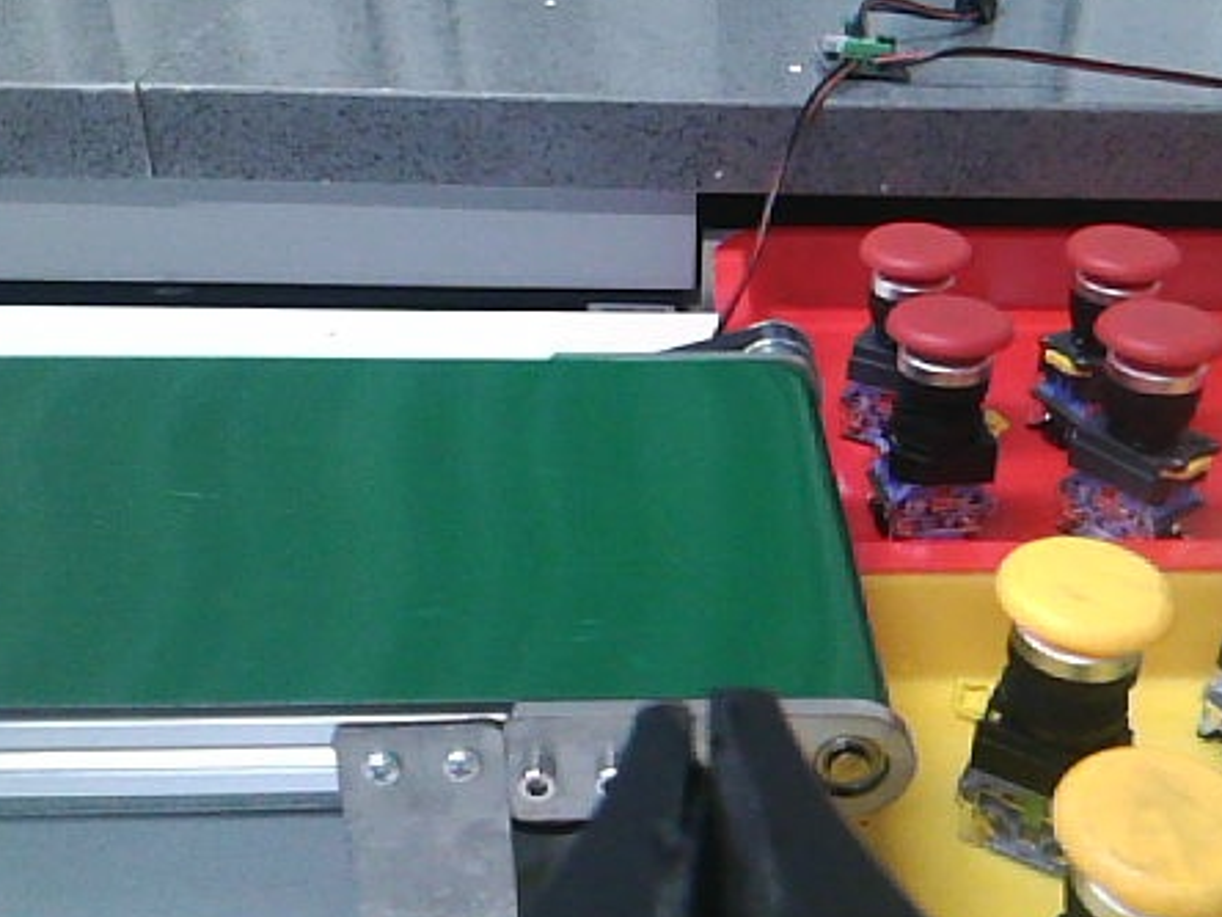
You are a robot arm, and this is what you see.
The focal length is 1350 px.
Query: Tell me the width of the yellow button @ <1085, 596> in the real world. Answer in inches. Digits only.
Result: 1.4
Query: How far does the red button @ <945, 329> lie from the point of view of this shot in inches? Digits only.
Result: 15.9
